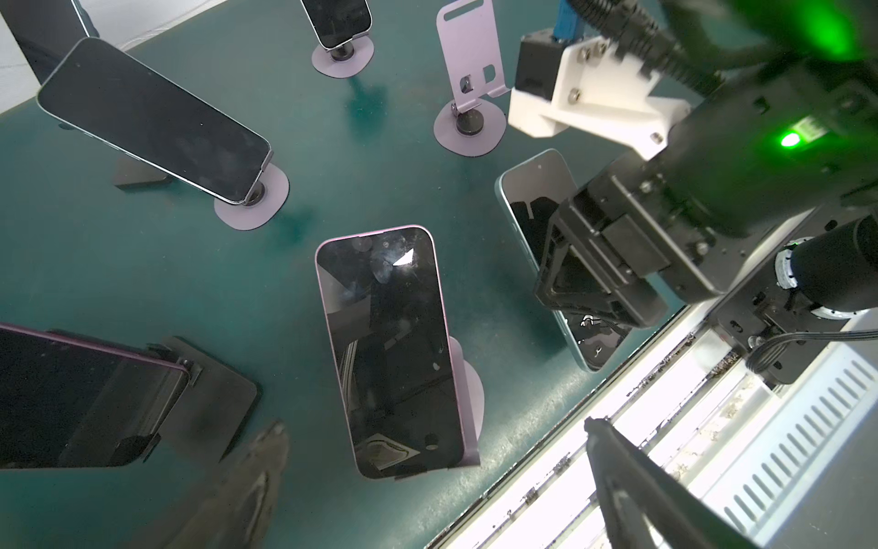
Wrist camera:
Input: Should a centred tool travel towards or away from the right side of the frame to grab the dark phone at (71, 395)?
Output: Away from
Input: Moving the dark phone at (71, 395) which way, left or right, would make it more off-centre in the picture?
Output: Left
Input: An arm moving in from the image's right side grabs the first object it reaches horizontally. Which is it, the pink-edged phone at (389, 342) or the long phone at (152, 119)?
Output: The pink-edged phone
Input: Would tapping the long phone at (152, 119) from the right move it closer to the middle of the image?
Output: No
